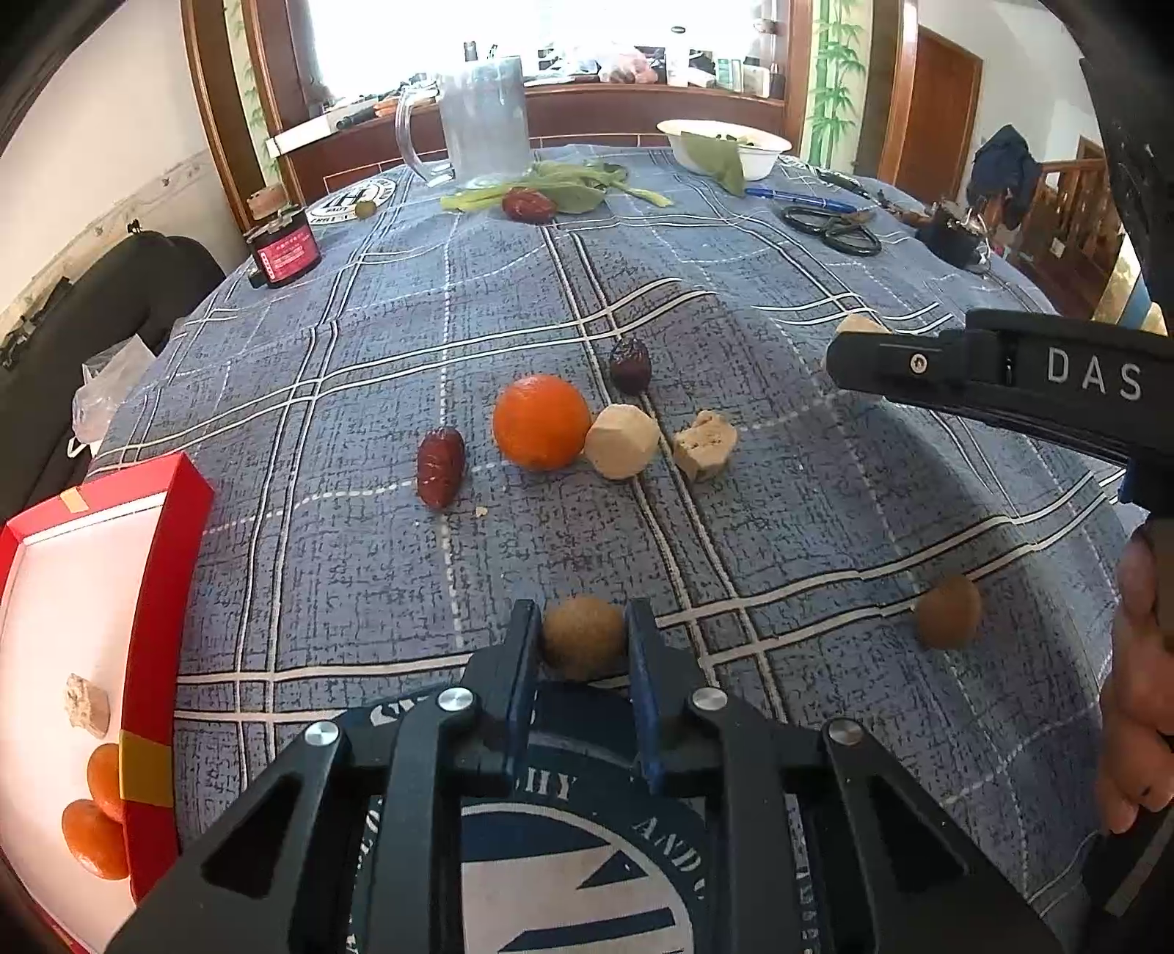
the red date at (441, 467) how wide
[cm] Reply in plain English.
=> The red date at (441, 467) measures 1.8 cm across.
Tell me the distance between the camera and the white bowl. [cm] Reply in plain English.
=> From the viewpoint of this photo, the white bowl is 34.1 cm away.
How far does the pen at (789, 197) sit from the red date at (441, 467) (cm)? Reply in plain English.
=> From the red date at (441, 467) to the pen it is 42.6 cm.
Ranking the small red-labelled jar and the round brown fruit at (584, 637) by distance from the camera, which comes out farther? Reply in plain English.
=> Of the small red-labelled jar and the round brown fruit at (584, 637), the one sitting further away is the small red-labelled jar.
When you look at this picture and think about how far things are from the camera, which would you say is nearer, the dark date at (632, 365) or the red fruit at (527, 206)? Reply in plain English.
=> Between the dark date at (632, 365) and the red fruit at (527, 206), the lens is nearest to the dark date.
